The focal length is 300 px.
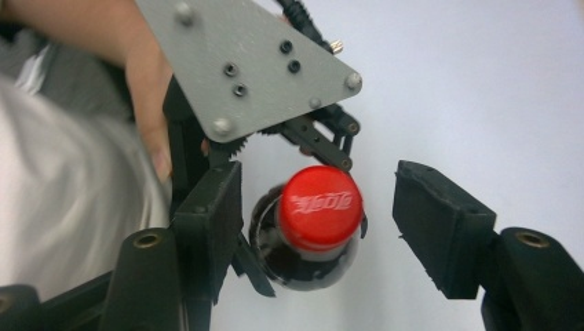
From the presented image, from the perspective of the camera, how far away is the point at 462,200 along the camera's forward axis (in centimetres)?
7.5

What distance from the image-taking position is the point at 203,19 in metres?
0.126

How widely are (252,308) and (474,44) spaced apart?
0.437 m

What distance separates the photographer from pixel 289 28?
133mm

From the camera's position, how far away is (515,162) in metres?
0.347

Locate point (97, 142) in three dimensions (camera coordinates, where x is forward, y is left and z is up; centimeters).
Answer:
(31.3, 20.5, 2.4)

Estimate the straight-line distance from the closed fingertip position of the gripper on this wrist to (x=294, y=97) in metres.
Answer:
0.050

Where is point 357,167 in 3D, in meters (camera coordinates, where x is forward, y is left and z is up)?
(0.340, -0.075, -0.003)

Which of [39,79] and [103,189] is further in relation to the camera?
[39,79]

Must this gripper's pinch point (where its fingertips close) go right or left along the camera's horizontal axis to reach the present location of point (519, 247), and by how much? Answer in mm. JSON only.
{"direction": "right", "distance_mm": 39}

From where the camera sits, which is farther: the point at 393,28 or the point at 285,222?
the point at 393,28

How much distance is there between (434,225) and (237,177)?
6.0cm

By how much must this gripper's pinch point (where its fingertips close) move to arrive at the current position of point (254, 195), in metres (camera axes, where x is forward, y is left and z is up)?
(0.212, 0.049, -0.026)

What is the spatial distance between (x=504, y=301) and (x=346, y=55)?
37.8 cm

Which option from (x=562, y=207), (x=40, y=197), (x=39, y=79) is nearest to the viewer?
(x=40, y=197)

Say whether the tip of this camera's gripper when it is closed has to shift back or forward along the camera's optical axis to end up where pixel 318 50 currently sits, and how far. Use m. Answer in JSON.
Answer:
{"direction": "forward", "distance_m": 0.026}

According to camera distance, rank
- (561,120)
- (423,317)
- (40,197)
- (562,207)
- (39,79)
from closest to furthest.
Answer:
1. (40,197)
2. (423,317)
3. (562,207)
4. (561,120)
5. (39,79)

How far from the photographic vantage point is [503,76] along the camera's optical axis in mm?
392

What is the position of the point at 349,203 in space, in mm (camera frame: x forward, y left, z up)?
(109, -21, -14)

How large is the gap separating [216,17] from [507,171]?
1.183 feet

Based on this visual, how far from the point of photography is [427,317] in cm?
28.5

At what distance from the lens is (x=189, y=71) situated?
132 mm

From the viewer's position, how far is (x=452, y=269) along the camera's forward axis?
0.074 metres

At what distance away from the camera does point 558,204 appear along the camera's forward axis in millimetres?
329

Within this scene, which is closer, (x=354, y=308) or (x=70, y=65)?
(x=354, y=308)

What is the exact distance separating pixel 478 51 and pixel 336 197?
1.361ft

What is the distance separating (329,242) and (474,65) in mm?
406
